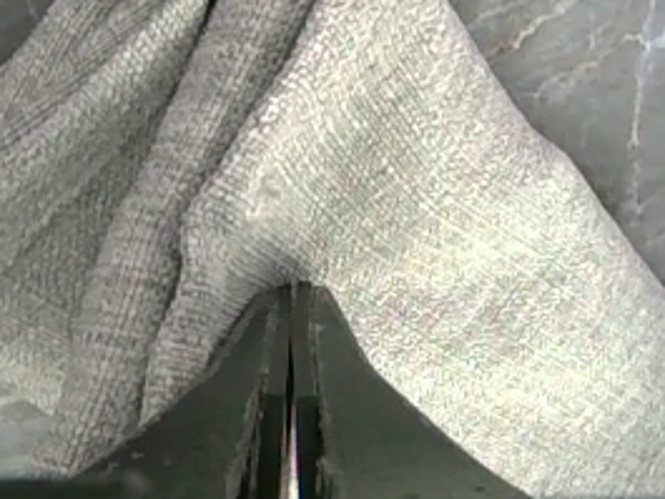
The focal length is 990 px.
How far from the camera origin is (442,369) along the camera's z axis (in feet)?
0.57

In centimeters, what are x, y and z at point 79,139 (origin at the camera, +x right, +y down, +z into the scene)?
(-3.4, -1.5, 12.9)

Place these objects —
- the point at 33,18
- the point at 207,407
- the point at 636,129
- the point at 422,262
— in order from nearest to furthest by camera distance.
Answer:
the point at 207,407
the point at 33,18
the point at 422,262
the point at 636,129

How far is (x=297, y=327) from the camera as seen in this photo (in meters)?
0.13

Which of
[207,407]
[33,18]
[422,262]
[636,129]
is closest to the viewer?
[207,407]

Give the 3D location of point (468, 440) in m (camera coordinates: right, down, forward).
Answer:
(0.025, 0.035, 0.185)

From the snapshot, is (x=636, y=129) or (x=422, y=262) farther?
(x=636, y=129)

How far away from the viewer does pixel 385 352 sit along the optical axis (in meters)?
0.16

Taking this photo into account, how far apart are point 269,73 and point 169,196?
0.070ft

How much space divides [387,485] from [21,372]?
82 millimetres

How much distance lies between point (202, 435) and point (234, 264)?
0.05m

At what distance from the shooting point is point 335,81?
135 mm

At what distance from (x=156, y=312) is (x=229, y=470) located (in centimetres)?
5.5

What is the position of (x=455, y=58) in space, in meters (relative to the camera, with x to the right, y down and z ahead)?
(0.018, -0.029, 0.147)

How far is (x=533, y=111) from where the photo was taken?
18.3 centimetres

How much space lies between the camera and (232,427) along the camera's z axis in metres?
0.09

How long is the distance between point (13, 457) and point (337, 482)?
4.02 inches

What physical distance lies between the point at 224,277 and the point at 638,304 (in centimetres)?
9.4

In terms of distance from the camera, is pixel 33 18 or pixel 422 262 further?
pixel 422 262

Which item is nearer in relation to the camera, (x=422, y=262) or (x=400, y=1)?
(x=400, y=1)

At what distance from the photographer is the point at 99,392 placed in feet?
0.45

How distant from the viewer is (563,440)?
0.643 feet

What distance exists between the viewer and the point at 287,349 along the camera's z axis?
0.12 metres
